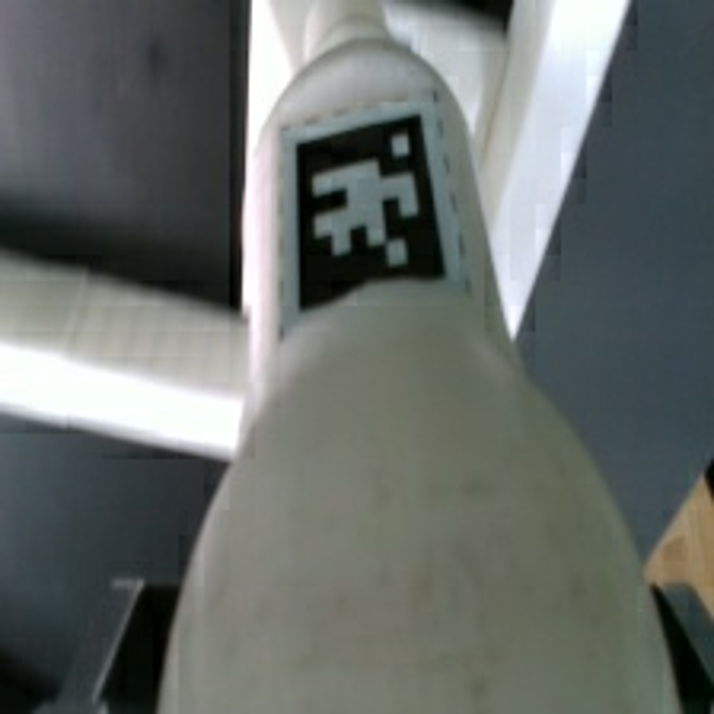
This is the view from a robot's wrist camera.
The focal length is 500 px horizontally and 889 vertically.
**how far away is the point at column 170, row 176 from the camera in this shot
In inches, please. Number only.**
7.9

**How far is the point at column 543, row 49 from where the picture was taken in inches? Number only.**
5.9

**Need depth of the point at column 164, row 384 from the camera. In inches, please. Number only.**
8.2

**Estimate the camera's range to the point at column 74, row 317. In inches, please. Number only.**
8.3

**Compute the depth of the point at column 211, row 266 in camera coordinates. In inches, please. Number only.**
8.7

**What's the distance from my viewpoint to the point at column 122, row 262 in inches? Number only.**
8.6

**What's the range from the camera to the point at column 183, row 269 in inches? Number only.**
8.7

